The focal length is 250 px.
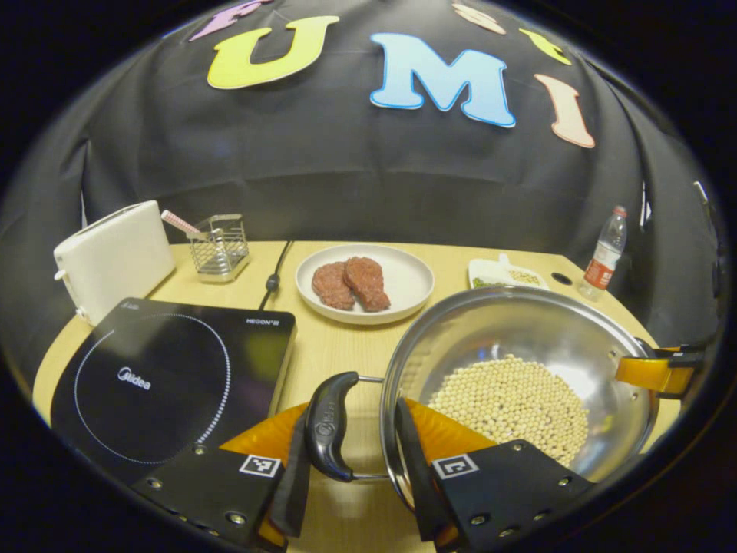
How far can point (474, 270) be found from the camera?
42.1cm

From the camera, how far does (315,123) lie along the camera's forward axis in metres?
0.429

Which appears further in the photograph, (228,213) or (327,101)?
(228,213)

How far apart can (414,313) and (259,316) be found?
0.694ft

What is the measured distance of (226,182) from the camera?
0.477 metres

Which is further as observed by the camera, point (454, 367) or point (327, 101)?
point (327, 101)

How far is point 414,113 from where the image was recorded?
0.427 m

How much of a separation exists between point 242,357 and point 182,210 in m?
0.566

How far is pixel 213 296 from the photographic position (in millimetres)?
353

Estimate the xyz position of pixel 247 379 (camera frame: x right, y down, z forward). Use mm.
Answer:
(-99, 96, 167)

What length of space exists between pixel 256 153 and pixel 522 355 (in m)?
0.646

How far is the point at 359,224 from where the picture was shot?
57.1cm

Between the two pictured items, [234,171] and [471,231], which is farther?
[471,231]

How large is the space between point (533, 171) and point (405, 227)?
407mm

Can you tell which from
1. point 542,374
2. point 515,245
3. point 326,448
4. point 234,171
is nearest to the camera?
point 326,448

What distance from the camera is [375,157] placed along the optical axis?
0.486 metres

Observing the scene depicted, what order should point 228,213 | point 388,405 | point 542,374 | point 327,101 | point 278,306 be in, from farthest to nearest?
point 228,213 > point 327,101 > point 278,306 > point 542,374 > point 388,405

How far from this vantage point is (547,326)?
0.229m

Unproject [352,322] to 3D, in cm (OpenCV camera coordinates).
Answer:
(-2.0, 6.5, 30.3)

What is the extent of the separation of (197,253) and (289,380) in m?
0.321

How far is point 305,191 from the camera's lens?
1.700 ft

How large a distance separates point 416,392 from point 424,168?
1.676 feet

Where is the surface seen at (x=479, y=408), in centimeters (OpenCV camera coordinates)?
(10.5, 13.8, 17.9)
